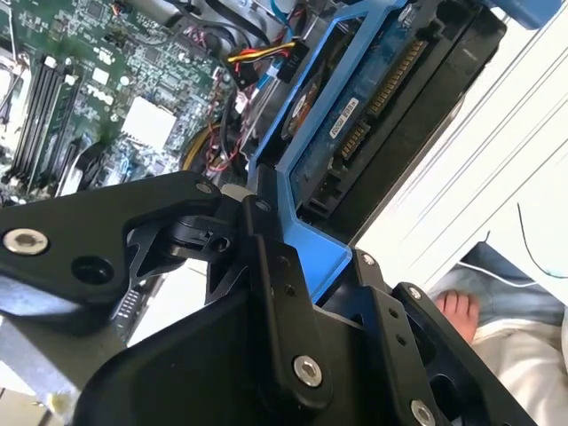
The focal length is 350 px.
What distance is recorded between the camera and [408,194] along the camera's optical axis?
45.2 cm

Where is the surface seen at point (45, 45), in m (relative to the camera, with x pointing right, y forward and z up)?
(-0.230, 0.335, 0.161)

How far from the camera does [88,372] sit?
0.060m

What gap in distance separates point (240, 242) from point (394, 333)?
0.157 ft

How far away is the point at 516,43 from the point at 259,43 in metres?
0.272

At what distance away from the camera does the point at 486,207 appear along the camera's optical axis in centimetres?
47.0

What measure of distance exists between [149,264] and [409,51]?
102mm

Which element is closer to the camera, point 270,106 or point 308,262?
point 308,262

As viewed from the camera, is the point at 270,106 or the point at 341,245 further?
the point at 270,106

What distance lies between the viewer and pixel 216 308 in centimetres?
7.7

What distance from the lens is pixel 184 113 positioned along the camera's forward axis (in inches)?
14.53

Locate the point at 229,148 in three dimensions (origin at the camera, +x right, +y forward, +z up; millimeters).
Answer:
(-48, 310, 56)

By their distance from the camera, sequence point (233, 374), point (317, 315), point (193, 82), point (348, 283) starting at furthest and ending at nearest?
1. point (193, 82)
2. point (348, 283)
3. point (317, 315)
4. point (233, 374)

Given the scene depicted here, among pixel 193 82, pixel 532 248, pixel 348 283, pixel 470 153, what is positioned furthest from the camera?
pixel 532 248

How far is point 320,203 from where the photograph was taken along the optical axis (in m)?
0.127

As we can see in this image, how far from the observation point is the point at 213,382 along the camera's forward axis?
62mm

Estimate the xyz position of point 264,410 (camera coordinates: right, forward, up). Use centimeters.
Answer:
(-0.3, 6.2, -3.5)

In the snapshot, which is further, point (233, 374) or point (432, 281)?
point (432, 281)

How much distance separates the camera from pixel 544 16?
104 mm

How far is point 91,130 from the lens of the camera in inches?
14.79

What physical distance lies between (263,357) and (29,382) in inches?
1.61

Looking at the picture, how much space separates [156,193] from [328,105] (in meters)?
0.086

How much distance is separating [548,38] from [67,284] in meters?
0.481
